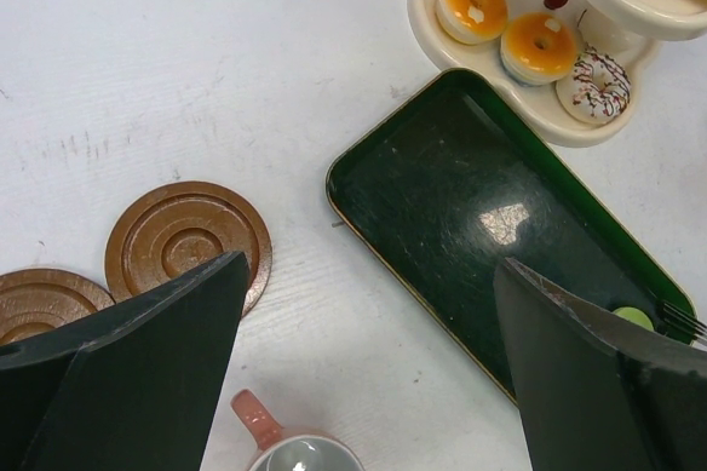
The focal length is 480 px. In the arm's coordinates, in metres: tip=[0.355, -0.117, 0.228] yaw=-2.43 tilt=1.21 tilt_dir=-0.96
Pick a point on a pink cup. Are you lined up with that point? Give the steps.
Pink cup: pixel (299, 460)
Spot straight below the gripper: (303, 319)
Error right in the picture ≈ 0.002 m
Error up in the picture ≈ -0.090 m
Picture right, in the arm's axes = (cos(yaw), sin(yaw)) = (cos(-2.43), sin(-2.43)) = (-0.757, -0.653)
Picture up, in the arm's axes = (-sin(yaw), cos(yaw)) = (0.653, -0.757)
Move = error right * picture right + error up * picture up = 0.002 * (-0.757, -0.653) + (-0.090) * (0.653, -0.757) = (-0.060, 0.067) m
Target = tip + move = (0.355, -0.117) + (-0.060, 0.067) = (0.295, -0.050) m
Distance to move = sqrt((-0.060)^2 + 0.067^2) = 0.090 m
Lined up (within 0.02 m)? 0.090 >= 0.02, so no
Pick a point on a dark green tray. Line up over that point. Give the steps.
Dark green tray: pixel (450, 190)
Spot straight below the gripper: (303, 319)
Error right in the picture ≈ 0.115 m
Error up in the picture ≈ 0.109 m
Picture right, in the arm's axes = (cos(yaw), sin(yaw)) = (cos(-2.43), sin(-2.43)) = (-0.757, -0.653)
Picture up, in the arm's axes = (-sin(yaw), cos(yaw)) = (0.653, -0.757)
Move = error right * picture right + error up * picture up = 0.115 * (-0.757, -0.653) + 0.109 * (0.653, -0.757) = (-0.016, -0.158) m
Target = tip + move = (0.355, -0.117) + (-0.016, -0.158) = (0.339, -0.275) m
Distance to move = sqrt((-0.016)^2 + (-0.158)^2) = 0.159 m
Lined up before the move (within 0.02 m)? 0.159 >= 0.02, so no
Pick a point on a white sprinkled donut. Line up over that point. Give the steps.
White sprinkled donut: pixel (593, 93)
Spot straight below the gripper: (303, 319)
Error right in the picture ≈ 0.241 m
Error up in the picture ≈ 0.201 m
Picture right, in the arm's axes = (cos(yaw), sin(yaw)) = (cos(-2.43), sin(-2.43)) = (-0.757, -0.653)
Picture up, in the arm's axes = (-sin(yaw), cos(yaw)) = (0.653, -0.757)
Move = error right * picture right + error up * picture up = 0.241 * (-0.757, -0.653) + 0.201 * (0.653, -0.757) = (-0.051, -0.310) m
Target = tip + move = (0.355, -0.117) + (-0.051, -0.310) = (0.304, -0.427) m
Distance to move = sqrt((-0.051)^2 + (-0.310)^2) = 0.314 m
Lined up before the move (within 0.02 m)? 0.314 >= 0.02, so no
